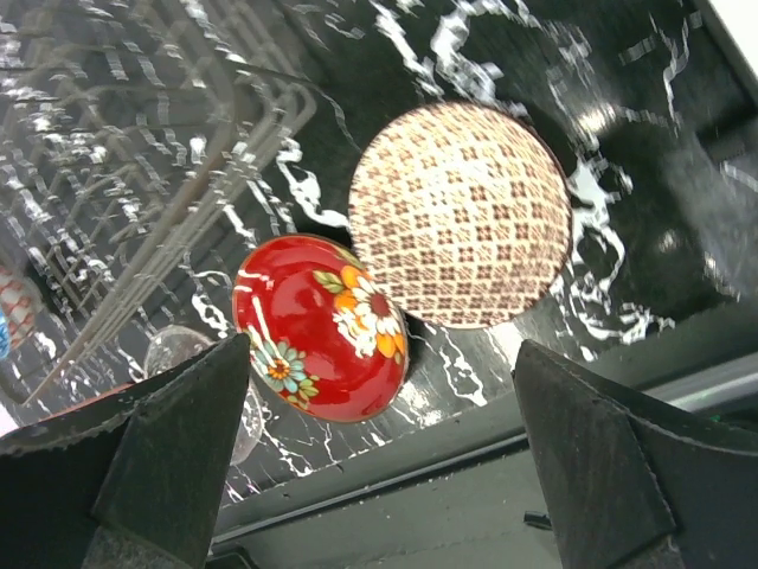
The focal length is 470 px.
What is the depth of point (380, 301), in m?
0.332
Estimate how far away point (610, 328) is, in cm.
27.9
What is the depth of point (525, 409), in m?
0.138
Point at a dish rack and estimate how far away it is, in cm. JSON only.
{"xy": [146, 107], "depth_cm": 38.0}
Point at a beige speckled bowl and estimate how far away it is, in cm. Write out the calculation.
Position in the image: (462, 206)
Opposite edges: (460, 102), (460, 327)
Span in the image = 327 - 102 = 225 px
Physical span ~ 11.2 cm
Depth = focal length * physical span / span in the image = 470 * 11.2 / 225 = 23.4 cm
